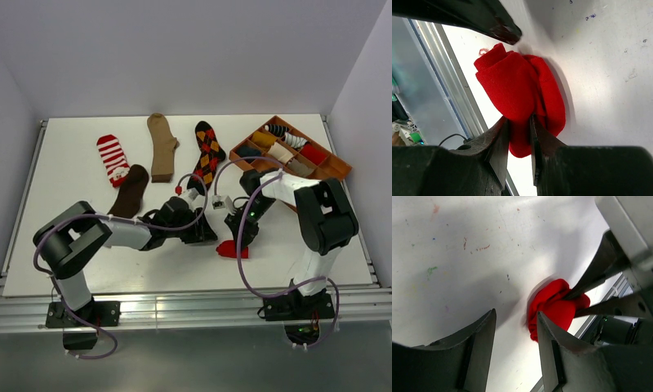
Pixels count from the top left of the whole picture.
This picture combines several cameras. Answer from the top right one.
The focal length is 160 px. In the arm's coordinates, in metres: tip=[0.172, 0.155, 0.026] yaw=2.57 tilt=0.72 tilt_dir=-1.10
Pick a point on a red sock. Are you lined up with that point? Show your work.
Red sock: pixel (518, 87)
Spot straight below the gripper: (533, 107)
Gap right in the picture ≈ 0.006 m, after correcting for the viewing angle (in raw pixels, the point is left of the landing spot)
Gap up in the picture ≈ 0.036 m
Picture right, in the arm's axes = (cos(yaw), sin(yaw)) = (cos(2.57), sin(2.57)) = (-0.841, 0.541)
Picture up, in the arm's axes = (-sin(yaw), cos(yaw)) = (-0.541, -0.841)
Move = gap right · picture right + gap up · picture up = 0.006 · (-0.841, 0.541) + 0.036 · (-0.541, -0.841) = (-0.025, -0.027) m
New position = tip + move = (0.172, 0.155) + (-0.025, -0.027) = (0.147, 0.128) m
Distance to move = √((-0.025)² + (-0.027)²) = 0.037 m
Lined up (within 0.02 m)? 0.037 ≥ 0.02, so no
